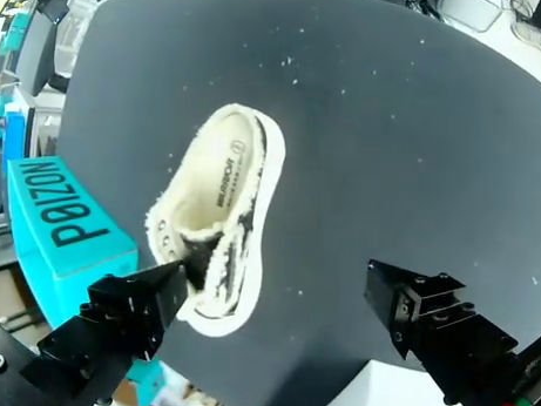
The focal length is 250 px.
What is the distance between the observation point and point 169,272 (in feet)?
0.29

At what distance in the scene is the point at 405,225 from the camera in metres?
0.21

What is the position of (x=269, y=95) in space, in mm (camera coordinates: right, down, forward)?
(-1, -108, 235)

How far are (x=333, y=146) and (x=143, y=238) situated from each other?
30.0 centimetres

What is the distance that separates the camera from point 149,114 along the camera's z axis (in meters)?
0.30

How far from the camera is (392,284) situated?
0.08m

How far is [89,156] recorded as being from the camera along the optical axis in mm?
379

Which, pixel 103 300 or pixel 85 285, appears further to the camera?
pixel 85 285

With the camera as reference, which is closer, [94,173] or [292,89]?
[292,89]

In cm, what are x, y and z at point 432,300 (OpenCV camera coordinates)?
(5.1, 3.3, 6.3)

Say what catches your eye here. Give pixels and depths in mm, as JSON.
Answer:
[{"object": "shoe", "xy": [222, 209], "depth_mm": 250}]

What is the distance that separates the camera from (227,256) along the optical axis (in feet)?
0.58

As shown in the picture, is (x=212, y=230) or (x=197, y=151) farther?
(x=197, y=151)

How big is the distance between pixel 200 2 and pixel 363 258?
375 millimetres

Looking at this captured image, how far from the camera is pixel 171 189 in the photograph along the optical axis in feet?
0.66

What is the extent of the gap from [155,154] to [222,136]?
137 millimetres

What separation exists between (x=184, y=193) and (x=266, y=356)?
0.25m

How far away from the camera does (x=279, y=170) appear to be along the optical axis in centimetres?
24.3
